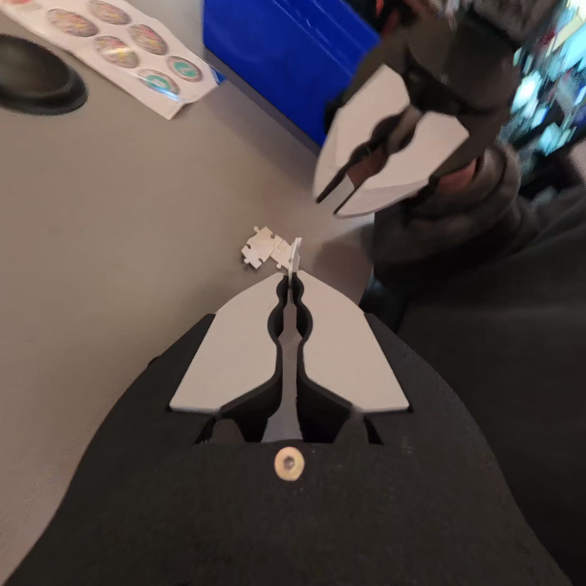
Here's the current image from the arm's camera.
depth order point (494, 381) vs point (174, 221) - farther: Point (174, 221)
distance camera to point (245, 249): 261 millimeters
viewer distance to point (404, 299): 327 millimeters
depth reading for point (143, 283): 210 millimeters
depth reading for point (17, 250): 181 millimeters
